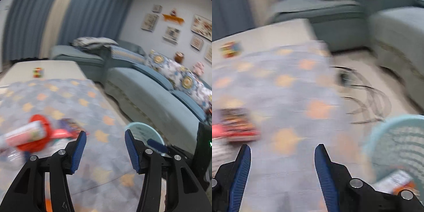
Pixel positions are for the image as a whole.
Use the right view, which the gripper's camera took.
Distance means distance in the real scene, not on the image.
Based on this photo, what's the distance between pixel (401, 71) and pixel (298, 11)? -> 77.8 centimeters
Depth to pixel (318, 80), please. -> 42.0 centimeters
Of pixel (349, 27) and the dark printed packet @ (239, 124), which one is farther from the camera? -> pixel (349, 27)
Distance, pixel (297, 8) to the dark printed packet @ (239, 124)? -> 112.9 centimeters
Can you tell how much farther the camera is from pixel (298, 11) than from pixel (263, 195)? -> 89.4 centimeters
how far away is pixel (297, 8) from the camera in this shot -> 114.5 centimeters
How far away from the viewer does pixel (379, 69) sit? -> 117.5 centimeters
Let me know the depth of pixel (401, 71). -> 94.5 centimeters
